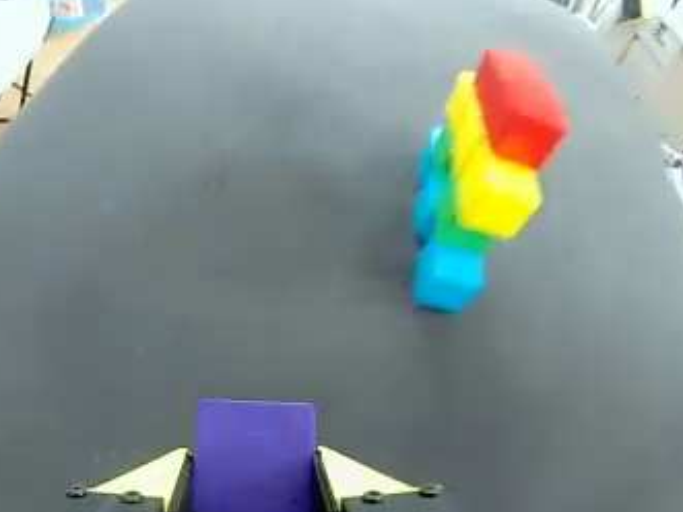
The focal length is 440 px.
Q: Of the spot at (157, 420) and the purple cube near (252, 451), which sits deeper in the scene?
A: The spot at (157, 420).
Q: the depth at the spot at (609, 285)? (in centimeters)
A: 30.6 cm.
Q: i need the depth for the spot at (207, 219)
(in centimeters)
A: 25.3 cm.
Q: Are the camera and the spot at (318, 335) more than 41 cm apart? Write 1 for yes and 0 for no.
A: 0
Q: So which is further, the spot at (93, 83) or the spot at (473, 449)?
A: The spot at (93, 83).
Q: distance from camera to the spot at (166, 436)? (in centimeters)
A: 18.6 cm.
